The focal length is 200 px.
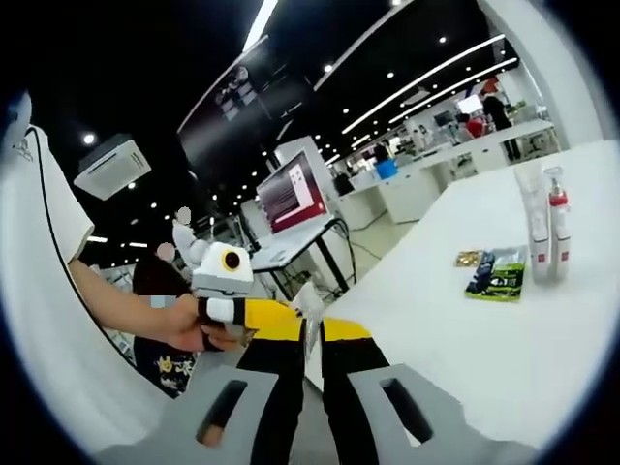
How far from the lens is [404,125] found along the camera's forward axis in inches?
192.71

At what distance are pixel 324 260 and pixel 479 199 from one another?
1.64 metres

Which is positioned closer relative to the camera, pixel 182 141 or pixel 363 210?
pixel 182 141

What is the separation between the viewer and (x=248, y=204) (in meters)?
5.02

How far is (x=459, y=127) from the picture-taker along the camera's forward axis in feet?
12.16

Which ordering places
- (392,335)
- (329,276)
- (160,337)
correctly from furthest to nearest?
(329,276), (392,335), (160,337)

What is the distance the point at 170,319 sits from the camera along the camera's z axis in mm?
197

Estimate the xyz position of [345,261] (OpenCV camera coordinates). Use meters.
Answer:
(0.361, 0.349, 2.184)

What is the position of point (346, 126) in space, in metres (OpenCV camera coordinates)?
(0.904, -2.699, 4.876)

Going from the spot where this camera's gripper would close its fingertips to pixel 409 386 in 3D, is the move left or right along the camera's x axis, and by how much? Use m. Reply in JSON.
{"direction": "right", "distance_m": 0.021}

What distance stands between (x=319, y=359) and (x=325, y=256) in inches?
21.09

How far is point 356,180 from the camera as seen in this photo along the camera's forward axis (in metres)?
3.53

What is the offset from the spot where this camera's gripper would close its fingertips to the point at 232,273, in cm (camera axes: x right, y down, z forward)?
(-11.1, 0.1, 11.0)

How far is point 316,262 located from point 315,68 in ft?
9.09

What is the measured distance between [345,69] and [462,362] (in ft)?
12.95

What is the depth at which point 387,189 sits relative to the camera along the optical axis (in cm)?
283.9

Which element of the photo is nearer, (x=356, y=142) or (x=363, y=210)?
(x=363, y=210)

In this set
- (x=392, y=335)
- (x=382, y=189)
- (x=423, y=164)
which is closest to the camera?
(x=392, y=335)

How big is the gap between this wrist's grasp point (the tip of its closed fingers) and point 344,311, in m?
0.36

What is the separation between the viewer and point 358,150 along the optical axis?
500.1 cm

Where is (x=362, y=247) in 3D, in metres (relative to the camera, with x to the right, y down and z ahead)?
(0.706, 0.260, 2.785)

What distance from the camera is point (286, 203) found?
0.75 meters

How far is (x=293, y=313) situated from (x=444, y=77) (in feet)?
21.32

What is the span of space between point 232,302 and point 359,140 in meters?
5.58

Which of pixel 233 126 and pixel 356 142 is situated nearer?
pixel 233 126

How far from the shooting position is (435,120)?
4.24 m

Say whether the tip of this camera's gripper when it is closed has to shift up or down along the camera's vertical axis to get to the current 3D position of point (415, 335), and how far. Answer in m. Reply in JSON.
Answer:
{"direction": "down", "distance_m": 0.120}
